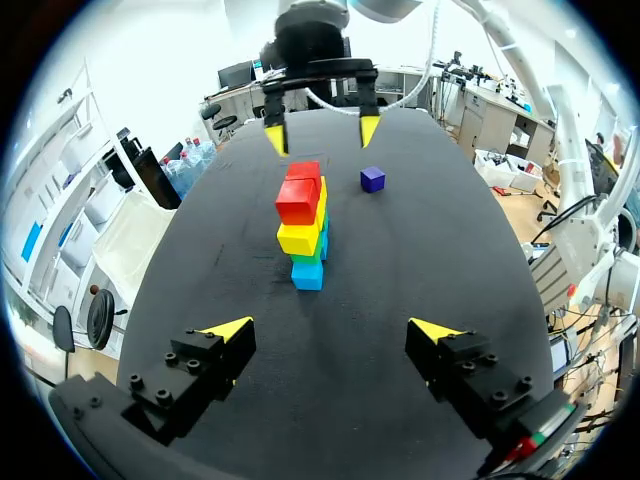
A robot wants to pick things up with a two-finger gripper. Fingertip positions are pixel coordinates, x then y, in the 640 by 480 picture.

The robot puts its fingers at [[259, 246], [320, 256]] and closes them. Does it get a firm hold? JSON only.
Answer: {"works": false, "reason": "misses"}

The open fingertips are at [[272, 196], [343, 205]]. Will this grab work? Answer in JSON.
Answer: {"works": true}

